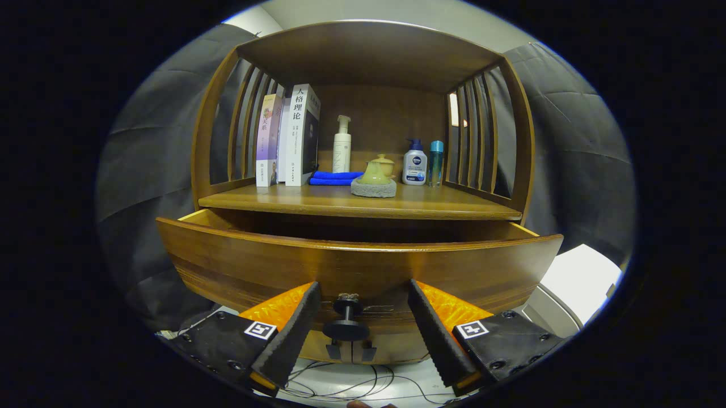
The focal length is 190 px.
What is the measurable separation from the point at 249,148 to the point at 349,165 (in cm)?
24.9

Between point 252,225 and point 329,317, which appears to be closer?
point 329,317

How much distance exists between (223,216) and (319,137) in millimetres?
378

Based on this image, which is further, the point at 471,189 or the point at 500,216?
the point at 471,189

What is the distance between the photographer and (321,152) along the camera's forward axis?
511 millimetres

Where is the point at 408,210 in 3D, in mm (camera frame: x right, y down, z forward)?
(49, -2, 214)

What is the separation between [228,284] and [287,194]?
0.580ft

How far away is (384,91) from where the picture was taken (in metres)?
0.464

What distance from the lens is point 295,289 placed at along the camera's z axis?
12.0 centimetres

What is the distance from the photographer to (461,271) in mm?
134

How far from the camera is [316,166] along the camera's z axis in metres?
0.486

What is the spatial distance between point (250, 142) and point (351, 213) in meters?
0.328

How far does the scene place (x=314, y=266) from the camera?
131mm

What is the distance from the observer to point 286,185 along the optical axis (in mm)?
347

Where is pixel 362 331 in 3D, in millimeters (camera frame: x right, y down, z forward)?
(-3, 97, 106)

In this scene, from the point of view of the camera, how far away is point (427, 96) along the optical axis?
18.37 inches

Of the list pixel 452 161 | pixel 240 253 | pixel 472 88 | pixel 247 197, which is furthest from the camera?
pixel 452 161
